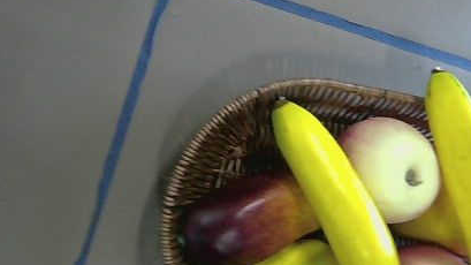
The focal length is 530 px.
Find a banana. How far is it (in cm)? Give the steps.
Pixel: (351, 222)
Edges: (317, 217), (369, 195)
Apparent size = √((369 - 317)² + (217 - 195)²) = 56 px
Real size ≈ 4.0 cm
Distance = focal length · real size / apparent size = 530 · 4.0 / 56 = 37.9 cm
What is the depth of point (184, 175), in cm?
40.9
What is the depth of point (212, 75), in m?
0.45
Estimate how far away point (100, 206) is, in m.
0.43
